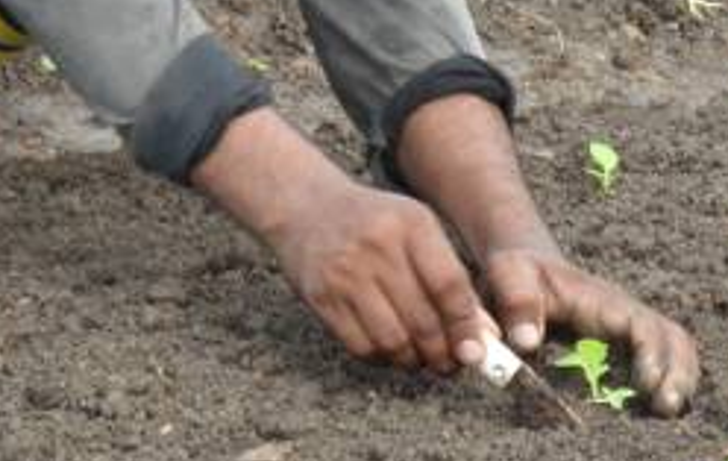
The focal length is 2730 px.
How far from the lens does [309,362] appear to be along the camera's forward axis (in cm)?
357

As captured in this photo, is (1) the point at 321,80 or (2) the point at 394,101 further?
(1) the point at 321,80

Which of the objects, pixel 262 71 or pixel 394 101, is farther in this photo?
pixel 262 71

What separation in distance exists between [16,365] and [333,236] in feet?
1.53

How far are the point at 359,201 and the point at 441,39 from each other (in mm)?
469

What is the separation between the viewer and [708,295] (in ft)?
12.4

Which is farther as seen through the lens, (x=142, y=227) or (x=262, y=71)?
(x=262, y=71)

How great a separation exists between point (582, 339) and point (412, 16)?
0.52 meters

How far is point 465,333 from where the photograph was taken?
337 centimetres

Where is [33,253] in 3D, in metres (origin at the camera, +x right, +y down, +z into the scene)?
(-0.46, 0.03, 3.81)

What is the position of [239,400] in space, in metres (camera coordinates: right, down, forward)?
(-0.16, 0.21, 3.44)

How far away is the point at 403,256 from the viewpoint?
3.31m

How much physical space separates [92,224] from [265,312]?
0.37m

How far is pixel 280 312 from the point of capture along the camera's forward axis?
3691 millimetres

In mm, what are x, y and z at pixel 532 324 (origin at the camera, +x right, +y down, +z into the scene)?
(213, 119, 3448)

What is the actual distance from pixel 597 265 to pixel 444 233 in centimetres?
45

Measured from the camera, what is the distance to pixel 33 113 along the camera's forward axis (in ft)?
14.7

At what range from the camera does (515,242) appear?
357 centimetres

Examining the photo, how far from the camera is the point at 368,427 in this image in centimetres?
340

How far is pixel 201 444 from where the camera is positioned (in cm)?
335

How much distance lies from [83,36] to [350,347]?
1.67 ft
